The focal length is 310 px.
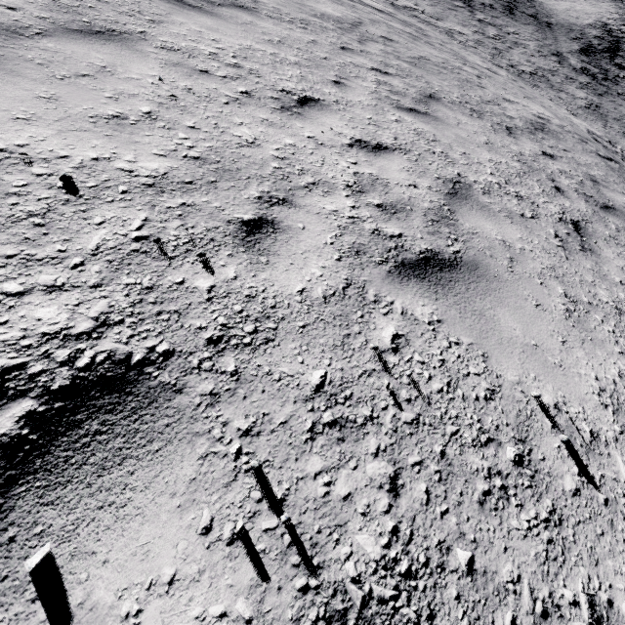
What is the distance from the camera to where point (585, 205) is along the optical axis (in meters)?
5.33

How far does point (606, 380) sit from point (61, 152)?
4075 mm

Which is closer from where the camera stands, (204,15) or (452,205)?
(452,205)

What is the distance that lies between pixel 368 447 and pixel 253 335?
0.72 meters

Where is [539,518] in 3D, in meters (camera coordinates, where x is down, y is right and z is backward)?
(0.95, 1.05, -1.44)

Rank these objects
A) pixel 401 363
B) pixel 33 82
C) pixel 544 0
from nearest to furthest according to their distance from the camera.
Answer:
pixel 401 363 < pixel 33 82 < pixel 544 0

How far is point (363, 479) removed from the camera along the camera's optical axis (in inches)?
49.5

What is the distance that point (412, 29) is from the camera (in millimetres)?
14969

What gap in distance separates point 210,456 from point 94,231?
125cm

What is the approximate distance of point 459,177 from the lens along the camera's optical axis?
4000 mm

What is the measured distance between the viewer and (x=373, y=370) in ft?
5.30

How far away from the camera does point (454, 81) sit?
335 inches

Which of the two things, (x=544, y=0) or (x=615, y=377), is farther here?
(x=544, y=0)

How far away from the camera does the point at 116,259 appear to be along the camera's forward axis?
1497mm

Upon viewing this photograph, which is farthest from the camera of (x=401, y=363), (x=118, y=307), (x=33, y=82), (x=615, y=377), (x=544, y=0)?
(x=544, y=0)

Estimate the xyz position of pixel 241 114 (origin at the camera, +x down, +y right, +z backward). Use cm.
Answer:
(-194, -69, -306)

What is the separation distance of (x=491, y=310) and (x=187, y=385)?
2.21 m

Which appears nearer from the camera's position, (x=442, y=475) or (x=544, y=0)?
(x=442, y=475)

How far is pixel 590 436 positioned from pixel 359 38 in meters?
9.72

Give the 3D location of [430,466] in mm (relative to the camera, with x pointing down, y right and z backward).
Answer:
(689, 527, -1399)

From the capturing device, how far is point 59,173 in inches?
68.7

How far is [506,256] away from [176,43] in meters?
4.43

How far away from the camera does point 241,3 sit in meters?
6.23
